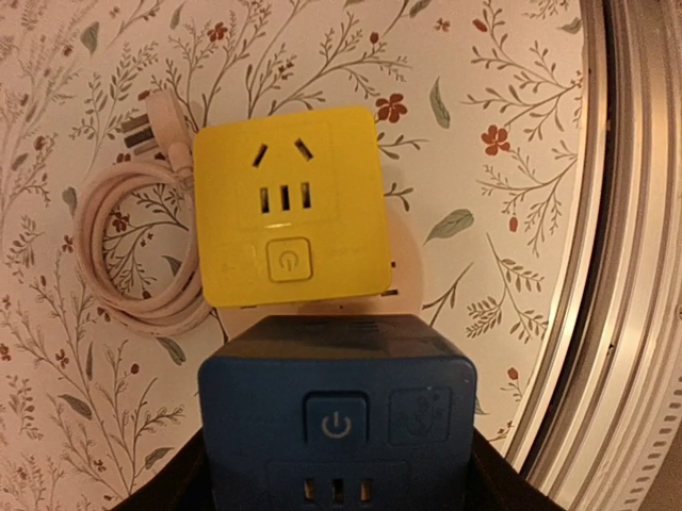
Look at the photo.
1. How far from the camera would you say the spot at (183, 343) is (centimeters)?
It's about 19.7 centimetres away.
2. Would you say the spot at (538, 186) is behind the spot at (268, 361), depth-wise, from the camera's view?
yes
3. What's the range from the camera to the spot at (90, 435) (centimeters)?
Estimated at 20.1 centimetres.
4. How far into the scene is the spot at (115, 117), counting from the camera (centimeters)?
Roughly 20.0 centimetres from the viewpoint.
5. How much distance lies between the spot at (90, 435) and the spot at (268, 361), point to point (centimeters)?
Close to 24.4 centimetres.
